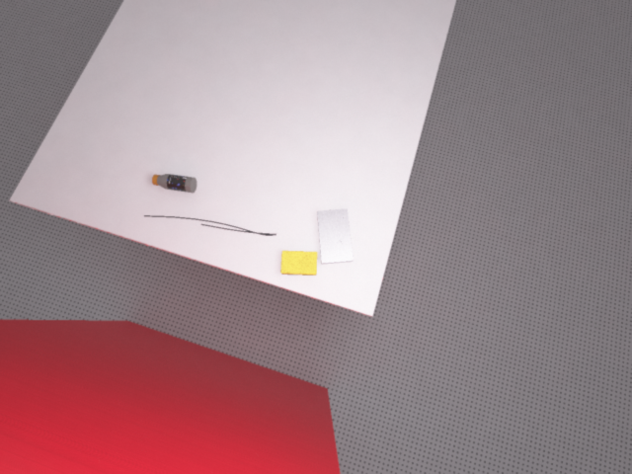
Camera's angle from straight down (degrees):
14
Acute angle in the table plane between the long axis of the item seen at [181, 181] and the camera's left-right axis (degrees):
9
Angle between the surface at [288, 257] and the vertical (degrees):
90
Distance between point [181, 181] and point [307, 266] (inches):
16
